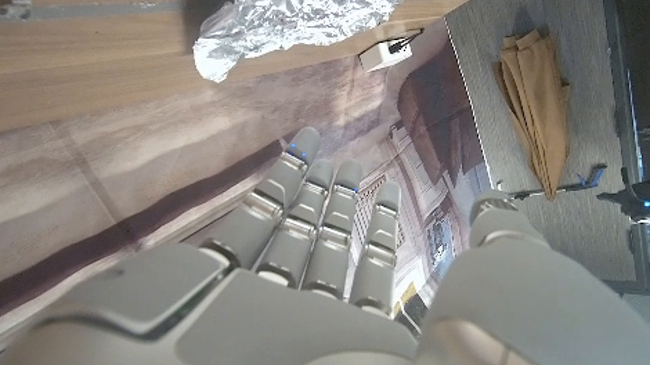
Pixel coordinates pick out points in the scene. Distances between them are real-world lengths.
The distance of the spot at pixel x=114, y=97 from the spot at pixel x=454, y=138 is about 969 mm.
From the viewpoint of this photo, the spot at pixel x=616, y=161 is 1575 mm away.
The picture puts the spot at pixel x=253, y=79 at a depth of 649 mm.
